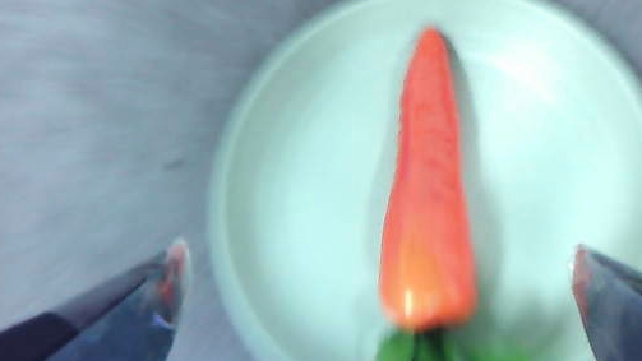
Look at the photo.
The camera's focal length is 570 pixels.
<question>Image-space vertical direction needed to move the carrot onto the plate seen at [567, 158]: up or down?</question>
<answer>up</answer>
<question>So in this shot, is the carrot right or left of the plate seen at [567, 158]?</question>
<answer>left</answer>
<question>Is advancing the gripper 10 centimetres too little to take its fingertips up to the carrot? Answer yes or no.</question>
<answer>no</answer>
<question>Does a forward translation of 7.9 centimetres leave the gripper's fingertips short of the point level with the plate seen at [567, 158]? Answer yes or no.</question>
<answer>yes</answer>
